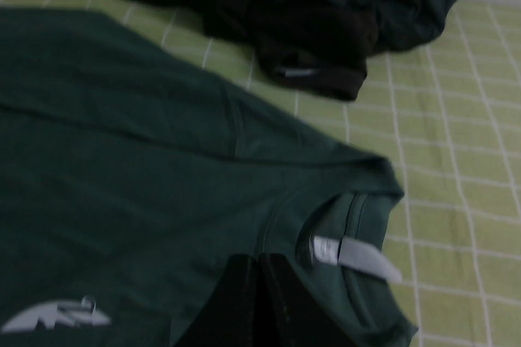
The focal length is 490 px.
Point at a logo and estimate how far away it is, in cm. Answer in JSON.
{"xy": [68, 313], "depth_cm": 32.2}
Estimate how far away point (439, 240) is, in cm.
39.9
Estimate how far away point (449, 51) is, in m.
0.589
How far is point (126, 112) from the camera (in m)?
0.455
